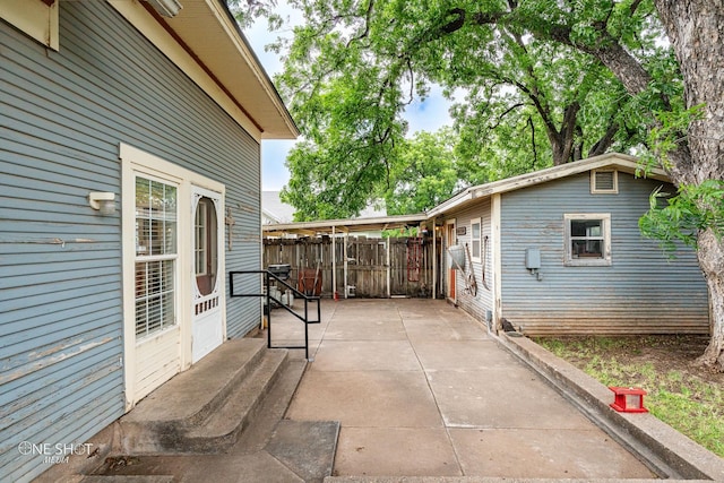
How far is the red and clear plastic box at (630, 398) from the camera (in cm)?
325.8
